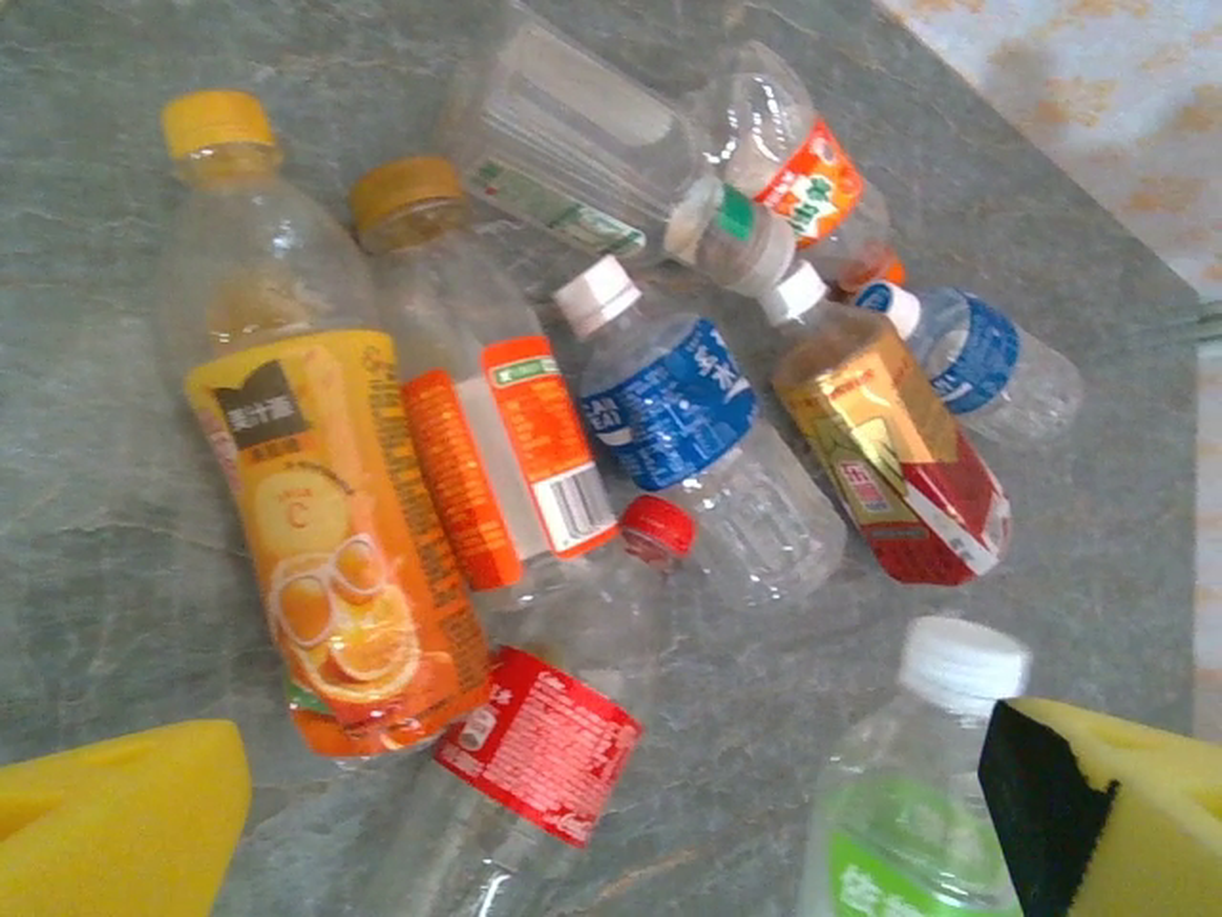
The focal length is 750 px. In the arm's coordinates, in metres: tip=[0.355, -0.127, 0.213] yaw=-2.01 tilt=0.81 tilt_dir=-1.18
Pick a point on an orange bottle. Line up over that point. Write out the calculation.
Orange bottle: pixel (316, 516)
Spot straight below the gripper: (320, 634)
Offset right in the image ≈ -0.002 m
Offset up in the image ≈ 0.033 m
Image right, in the arm's axes = (cos(yaw), sin(yaw)) = (cos(-2.01), sin(-2.01)) = (-0.425, -0.905)
Image up, in the arm's axes = (-sin(yaw), cos(yaw)) = (0.905, -0.425)
Move = offset right × image right + offset up × image up = -0.002 × (-0.425, -0.905) + 0.033 × (0.905, -0.425) = (0.031, -0.012) m
Goal = tip + move = (0.355, -0.127) + (0.031, -0.012) = (0.386, -0.139) m
Length of the move = √(0.031² + (-0.012)²) = 0.033 m
Lined up already (within 0.02 m)? 0.033 ≥ 0.02, so no
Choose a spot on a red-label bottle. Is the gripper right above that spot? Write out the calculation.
Red-label bottle: pixel (535, 736)
Spot straight below the gripper: (320, 634)
Offset right in the image ≈ 0.068 m
Offset up in the image ≈ -0.037 m
Image right, in the arm's axes = (cos(yaw), sin(yaw)) = (cos(-2.01), sin(-2.01)) = (-0.425, -0.905)
Image up, in the arm's axes = (-sin(yaw), cos(yaw)) = (0.905, -0.425)
Move = offset right × image right + offset up × image up = 0.068 × (-0.425, -0.905) + (-0.037) × (0.905, -0.425) = (-0.062, -0.046) m
Goal = tip + move = (0.355, -0.127) + (-0.062, -0.046) = (0.293, -0.173) m
Length of the move = √((-0.062)² + (-0.046)²) = 0.077 m
Lined up (within 0.02 m)? 0.077 ≥ 0.02, so no
